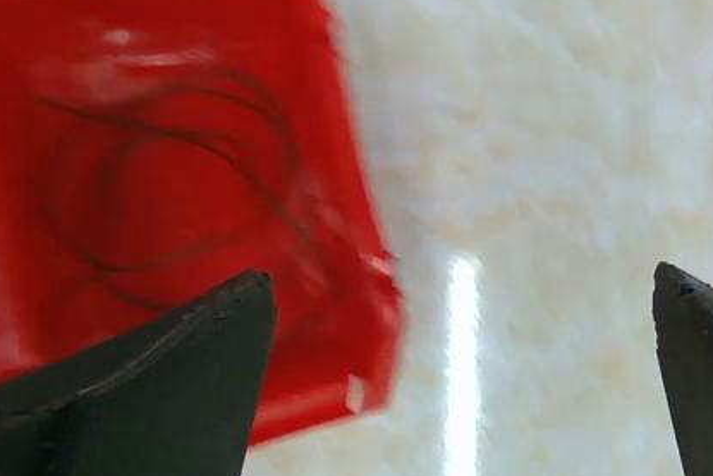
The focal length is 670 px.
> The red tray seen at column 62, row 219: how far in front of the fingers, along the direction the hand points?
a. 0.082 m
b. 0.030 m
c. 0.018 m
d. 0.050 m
a. 0.082 m
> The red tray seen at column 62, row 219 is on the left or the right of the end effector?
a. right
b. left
b. left
